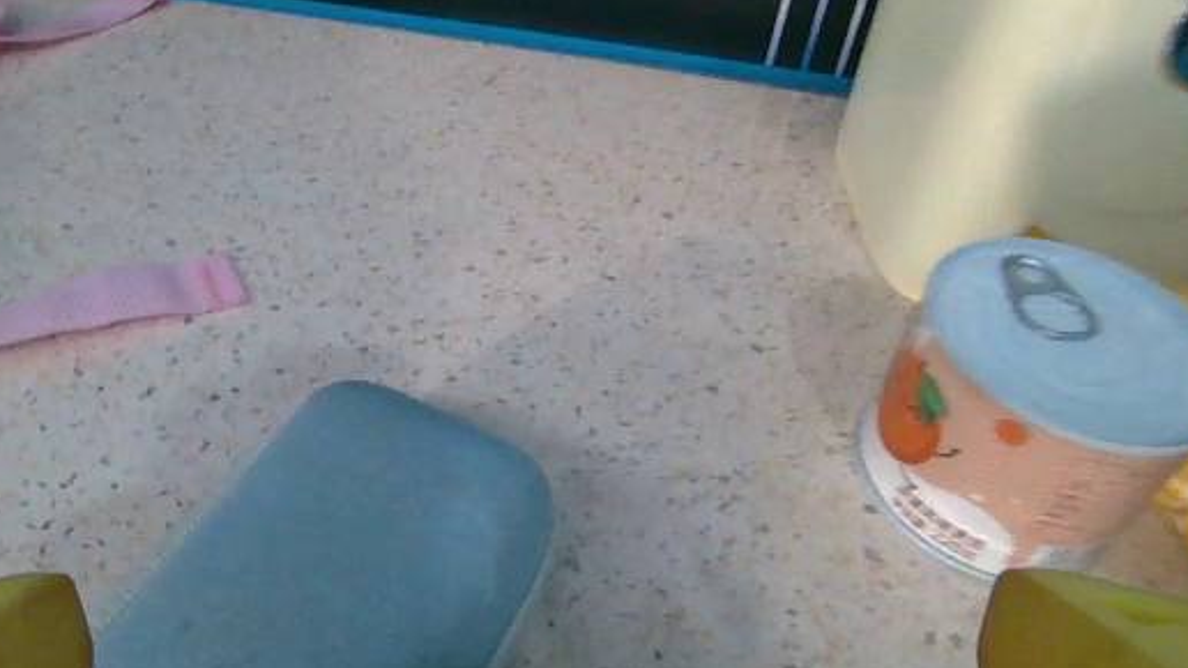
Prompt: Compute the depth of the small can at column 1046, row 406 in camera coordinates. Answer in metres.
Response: 0.216 m

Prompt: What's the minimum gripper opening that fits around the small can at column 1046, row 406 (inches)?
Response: 3.8 in

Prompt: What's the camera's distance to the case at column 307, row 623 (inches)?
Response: 7.2 in

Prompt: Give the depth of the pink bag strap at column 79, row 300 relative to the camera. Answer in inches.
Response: 11.6 in

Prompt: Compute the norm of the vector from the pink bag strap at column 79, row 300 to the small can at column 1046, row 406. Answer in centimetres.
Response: 28.3 cm

